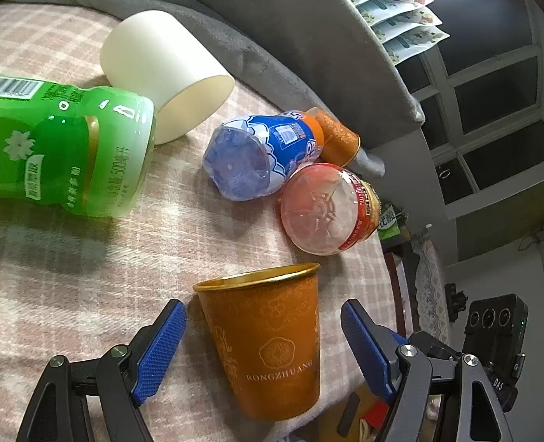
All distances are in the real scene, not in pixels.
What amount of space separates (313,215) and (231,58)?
0.731 ft

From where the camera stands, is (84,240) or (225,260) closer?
(84,240)

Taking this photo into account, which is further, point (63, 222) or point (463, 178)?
point (463, 178)

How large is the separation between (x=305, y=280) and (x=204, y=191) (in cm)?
10.9

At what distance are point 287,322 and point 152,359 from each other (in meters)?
0.061

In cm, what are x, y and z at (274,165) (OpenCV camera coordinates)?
(0.2, -3.7, 15.9)

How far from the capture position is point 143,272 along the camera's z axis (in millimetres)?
121

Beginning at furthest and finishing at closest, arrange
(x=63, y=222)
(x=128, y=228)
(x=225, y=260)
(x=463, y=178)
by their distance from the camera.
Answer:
(x=463, y=178), (x=225, y=260), (x=128, y=228), (x=63, y=222)

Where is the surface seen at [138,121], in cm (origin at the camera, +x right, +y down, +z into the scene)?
(-5.5, -4.2, 8.2)

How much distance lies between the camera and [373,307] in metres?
0.330

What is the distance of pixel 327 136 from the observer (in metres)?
0.316

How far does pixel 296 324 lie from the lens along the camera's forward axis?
105 mm

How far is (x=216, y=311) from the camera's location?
105 millimetres

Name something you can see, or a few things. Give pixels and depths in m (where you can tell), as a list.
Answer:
- red-orange bottle (326, 209): 0.201 m
- blue bottle (260, 154): 0.154 m
- white cup (167, 73): 0.109 m
- green bottle (47, 146)
- checked blanket (54, 252)

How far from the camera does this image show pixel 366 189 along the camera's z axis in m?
0.211

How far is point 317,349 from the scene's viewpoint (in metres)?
0.115

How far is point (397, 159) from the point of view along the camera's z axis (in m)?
0.543

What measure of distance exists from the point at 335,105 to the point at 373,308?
1.166 ft
